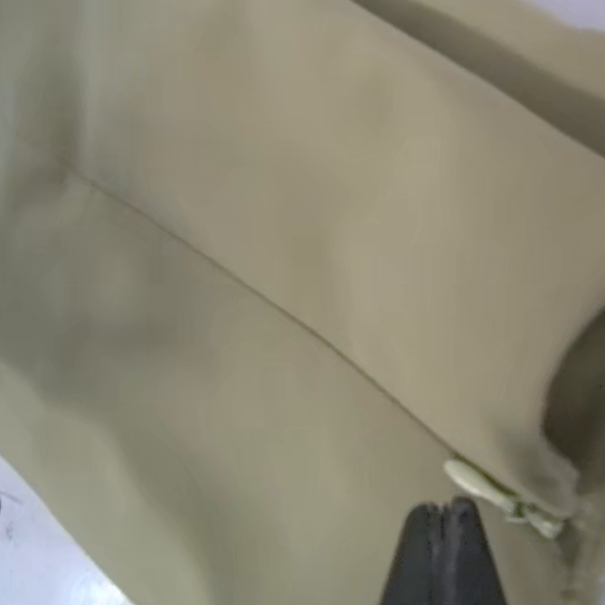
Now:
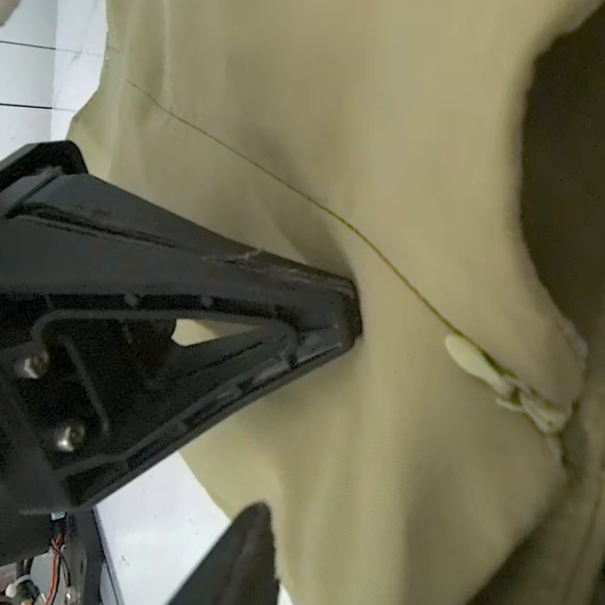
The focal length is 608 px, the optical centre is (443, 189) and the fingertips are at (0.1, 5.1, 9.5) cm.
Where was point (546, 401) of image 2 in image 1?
[547, 515]
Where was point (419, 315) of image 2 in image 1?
[414, 436]
